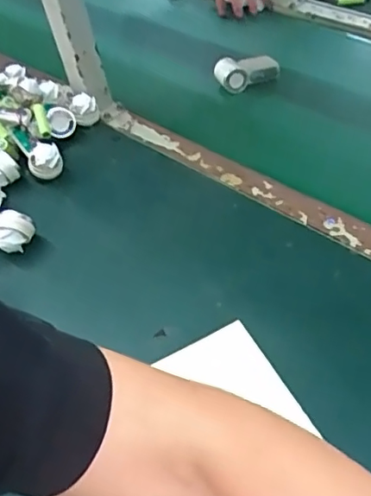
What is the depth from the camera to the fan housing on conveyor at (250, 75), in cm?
88.1
